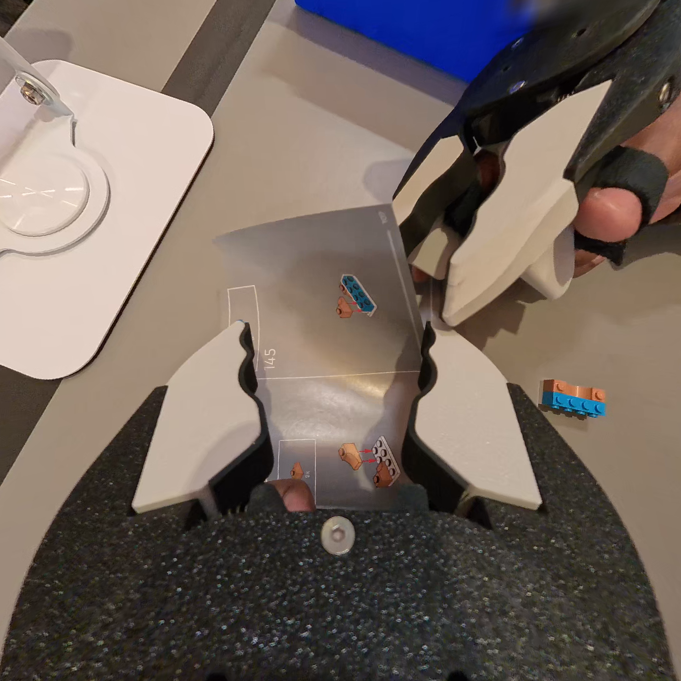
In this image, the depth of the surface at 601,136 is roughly 3.4 in.
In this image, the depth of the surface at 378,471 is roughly 5.9 in.
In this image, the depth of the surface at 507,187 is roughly 4.1 in.
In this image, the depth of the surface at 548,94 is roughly 4.5 in.
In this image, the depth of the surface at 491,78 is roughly 5.5 in.
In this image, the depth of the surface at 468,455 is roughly 2.7 in.
